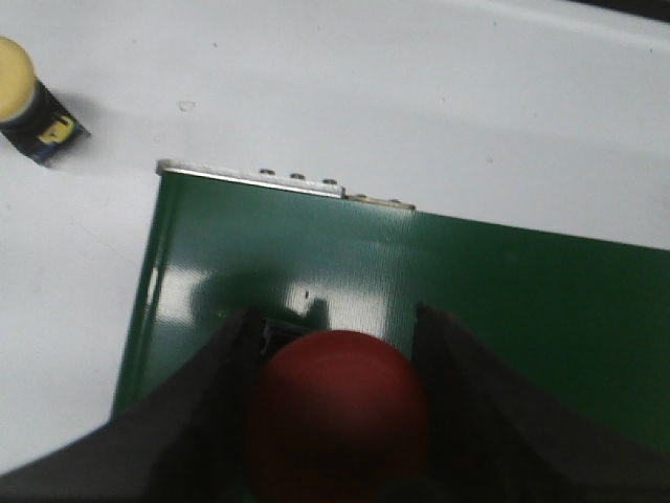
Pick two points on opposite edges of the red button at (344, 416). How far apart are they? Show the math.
Real span: about 3.7 cm
Endpoints: (244, 416), (426, 416)
Apparent span = 426 - 244 = 182 px
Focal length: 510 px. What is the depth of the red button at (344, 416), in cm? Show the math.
Distance = focal length * real span / apparent span = 510 * 3.7 / 182 = 10.4 cm
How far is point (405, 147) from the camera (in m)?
0.304
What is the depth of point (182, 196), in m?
0.213
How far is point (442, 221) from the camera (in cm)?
22.9
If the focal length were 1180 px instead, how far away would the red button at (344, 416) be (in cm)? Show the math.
Distance = focal length * real span / apparent span = 1180 * 3.7 / 182 = 24.0 cm
